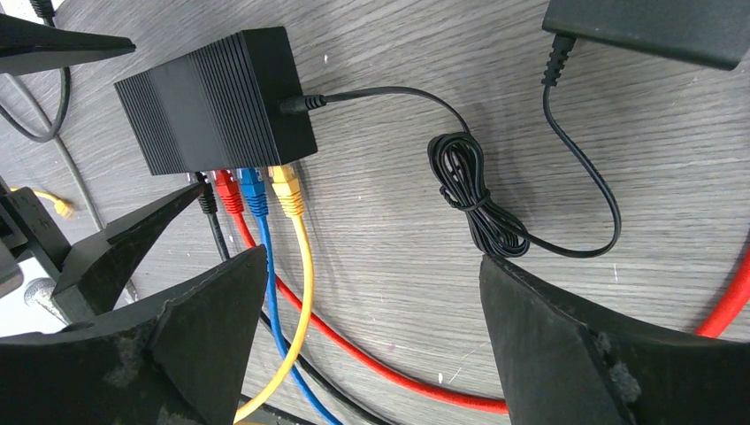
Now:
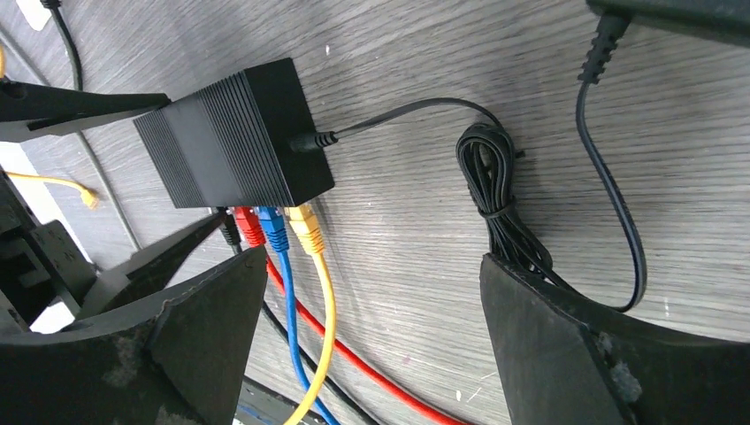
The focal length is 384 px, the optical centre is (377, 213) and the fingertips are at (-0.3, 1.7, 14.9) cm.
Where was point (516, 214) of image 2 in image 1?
[491, 202]
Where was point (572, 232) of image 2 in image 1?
[538, 212]
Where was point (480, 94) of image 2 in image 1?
[461, 95]
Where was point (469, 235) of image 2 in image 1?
[450, 221]
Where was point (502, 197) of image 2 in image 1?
[480, 189]
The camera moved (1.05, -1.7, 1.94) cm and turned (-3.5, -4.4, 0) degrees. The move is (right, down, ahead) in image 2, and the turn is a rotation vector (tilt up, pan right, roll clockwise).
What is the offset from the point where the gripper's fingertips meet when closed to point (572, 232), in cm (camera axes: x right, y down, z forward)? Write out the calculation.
Same point in image 1: (538, 212)
Lens distortion: small
Without the rotation = (538, 212) rotated by (3.5, 4.4, 0) degrees = (574, 188)
Disparity in y = 188 - 232 = -44 px
Pixels from centre = 188 - 213 = -25 px
Depth = (focal length × move down - pixels from centre × move ahead) / disparity = (384 × (-1.7) - (-25) × 1.94) / (-44) = (-652.8 - (-48.5)) / (-44) = -604.3 / (-44) = 13.7 cm
Right of the camera = (x - centre x) × depth / focal length = (572 - 377) × 13.7 / 384 = 7.0 cm
Down from the camera = (y - centre y) × depth / focal length = (232 - 213) × 13.7 / 384 = 0.7 cm
Offset = (right, down, depth) - fingertips = (7.0, 0.7, 13.7) - (-0.3, 1.7, 14.9) = (7.3, -1.0, -1.2) cm
Would closing now pinch that exact spot? no
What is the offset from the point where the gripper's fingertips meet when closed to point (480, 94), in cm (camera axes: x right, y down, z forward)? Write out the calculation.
Same point in image 1: (461, 95)
Lens distortion: small
Without the rotation = (461, 95) rotated by (3.5, 4.4, 0) degrees = (495, 66)
Disparity in y = 66 - 94 = -28 px
Pixels from centre = 66 - 213 = -147 px
Depth = (focal length × move down - pixels from centre × move ahead) / disparity = (384 × (-1.7) - (-147) × 1.94) / (-28) = (-652.8 - (-285.18)) / (-28) = -367.62 / (-28) = 13.1 cm
Right of the camera = (x - centre x) × depth / focal length = (480 - 377) × 13.1 / 384 = 3.5 cm
Down from the camera = (y - centre y) × depth / focal length = (94 - 213) × 13.1 / 384 = -4.1 cm
Offset = (right, down, depth) - fingertips = (3.5, -4.1, 13.1) - (-0.3, 1.7, 14.9) = (3.8, -5.8, -1.8) cm
Would closing now pinch that exact spot? no
